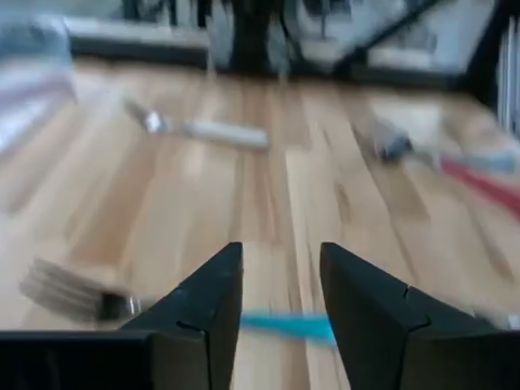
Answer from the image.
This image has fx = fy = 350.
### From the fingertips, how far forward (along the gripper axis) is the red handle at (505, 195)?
Around 24.7 cm forward.

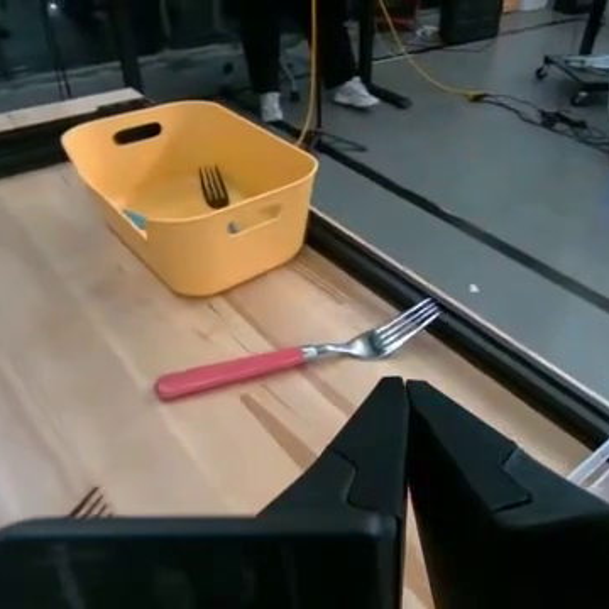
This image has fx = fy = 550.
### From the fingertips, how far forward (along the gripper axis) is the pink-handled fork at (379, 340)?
Around 25.0 cm forward.

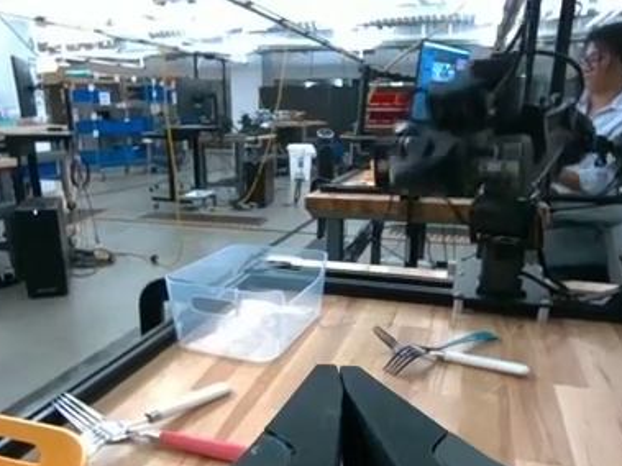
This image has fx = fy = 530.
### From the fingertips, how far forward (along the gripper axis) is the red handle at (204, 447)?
Around 25.1 cm forward.

